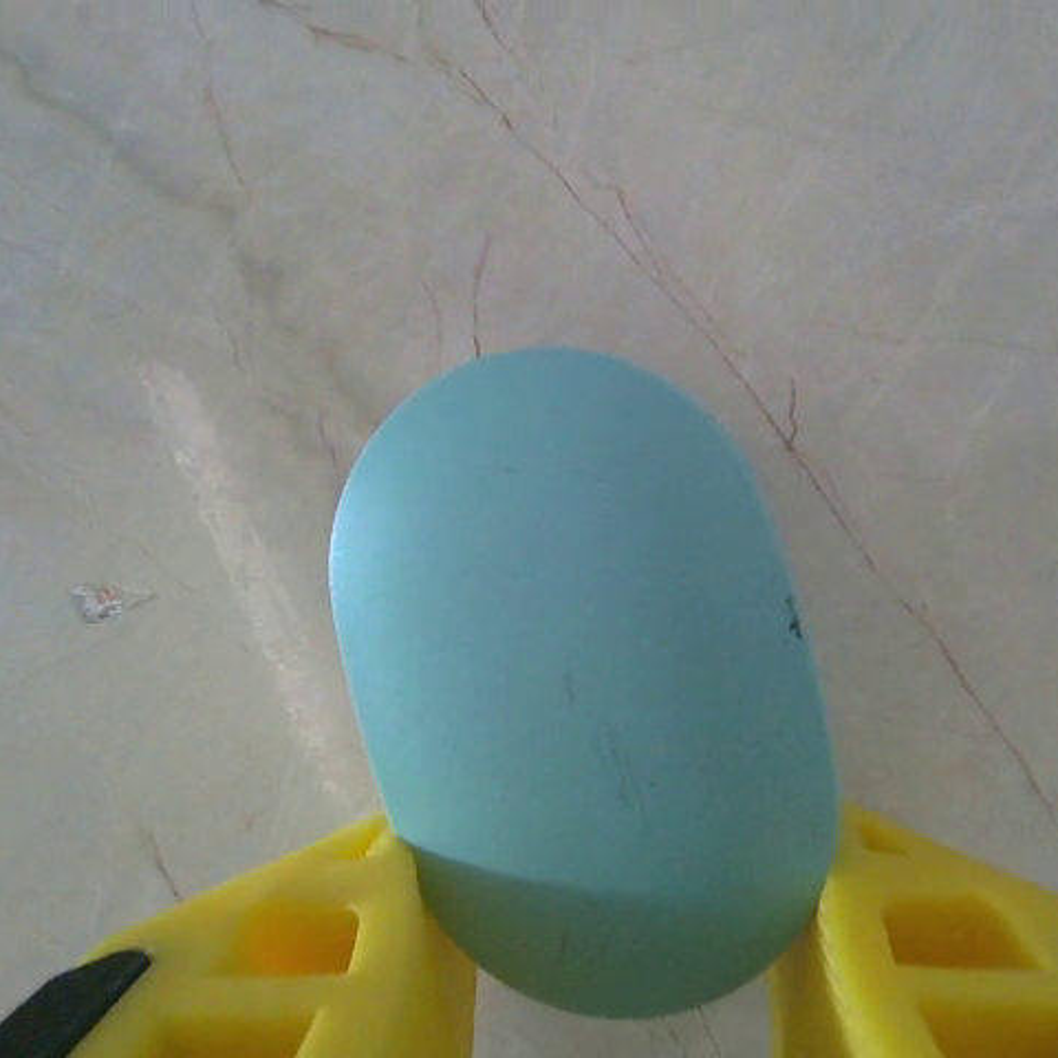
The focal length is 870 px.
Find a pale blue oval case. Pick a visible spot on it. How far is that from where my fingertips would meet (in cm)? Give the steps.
Where the fingertips would meet: pixel (618, 858), depth ≈ 9.3 cm
Pale blue oval case: pixel (574, 629), depth ≈ 7.2 cm
Ahead = object depth - fingertip depth = 7.2 - 9.3 = -2.1 cm
Right of the fingertips ≈ -0.4 cm
Down from the fingertips ≈ -2.7 cm
Distance = sqrt(ahead^2 + right^2 + down^2) = sqrt((-2.1)^2 + (-0.4)^2 + (-2.7)^2) = 3.4 cm
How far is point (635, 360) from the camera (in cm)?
10.7
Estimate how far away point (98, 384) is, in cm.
11.5
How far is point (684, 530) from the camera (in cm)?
7.1
